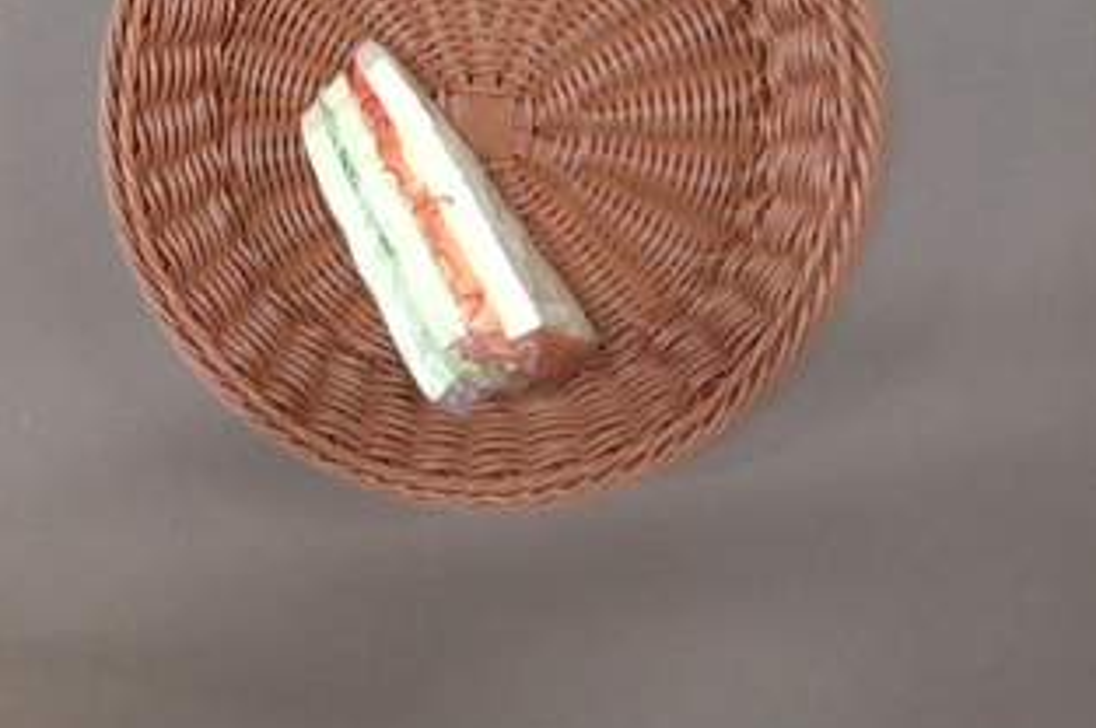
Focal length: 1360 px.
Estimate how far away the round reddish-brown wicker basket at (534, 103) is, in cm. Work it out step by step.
Real size ≈ 29.0 cm
Endpoints: (103, 103), (880, 103)
Apparent size = 880 − 103 = 777 px
Distance = focal length × real size / apparent size = 1360 × 29.0 / 777 = 50.8 cm
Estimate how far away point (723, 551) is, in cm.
60.0
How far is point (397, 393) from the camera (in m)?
0.579
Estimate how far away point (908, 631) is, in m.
0.600
